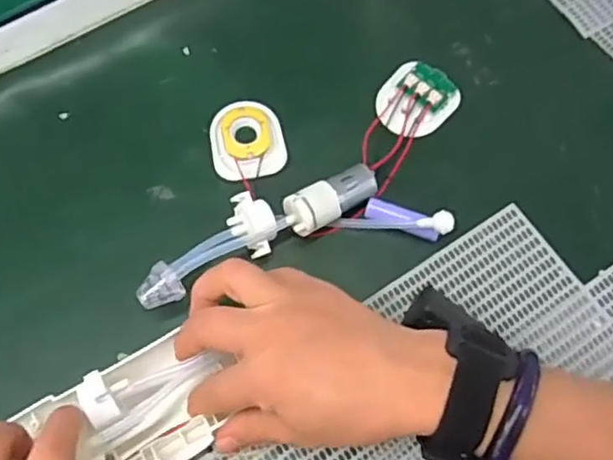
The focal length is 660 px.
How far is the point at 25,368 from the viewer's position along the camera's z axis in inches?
15.78

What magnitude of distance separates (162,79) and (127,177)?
0.254 feet

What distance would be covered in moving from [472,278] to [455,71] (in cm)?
15.6

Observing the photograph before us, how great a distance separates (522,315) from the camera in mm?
414

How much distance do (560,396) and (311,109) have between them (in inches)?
9.87

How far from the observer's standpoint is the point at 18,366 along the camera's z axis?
1.313 feet

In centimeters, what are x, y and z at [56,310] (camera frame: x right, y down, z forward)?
(-15.9, 5.1, 41.8)

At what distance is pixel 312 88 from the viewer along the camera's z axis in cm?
47.3

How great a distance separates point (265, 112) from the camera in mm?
457

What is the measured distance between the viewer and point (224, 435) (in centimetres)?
35.8

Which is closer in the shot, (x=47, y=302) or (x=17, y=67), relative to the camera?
(x=47, y=302)

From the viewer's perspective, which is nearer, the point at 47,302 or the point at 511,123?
the point at 47,302

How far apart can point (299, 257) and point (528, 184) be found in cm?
16.3

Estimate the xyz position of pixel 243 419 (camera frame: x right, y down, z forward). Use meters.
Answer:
(-0.034, 0.102, 0.355)

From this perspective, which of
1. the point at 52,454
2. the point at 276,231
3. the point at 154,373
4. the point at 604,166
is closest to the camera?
the point at 52,454

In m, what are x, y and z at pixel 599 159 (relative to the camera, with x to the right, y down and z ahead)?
(0.204, -0.049, 0.455)

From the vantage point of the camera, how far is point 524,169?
45.0 cm

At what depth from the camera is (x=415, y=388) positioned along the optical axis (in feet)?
1.022

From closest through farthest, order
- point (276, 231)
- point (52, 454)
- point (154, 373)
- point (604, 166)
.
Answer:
point (52, 454) < point (154, 373) < point (276, 231) < point (604, 166)

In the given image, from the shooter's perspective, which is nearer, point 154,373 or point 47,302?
point 154,373

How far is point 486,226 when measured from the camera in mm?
434

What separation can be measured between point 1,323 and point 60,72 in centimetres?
18.0

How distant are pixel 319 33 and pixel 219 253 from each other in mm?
190
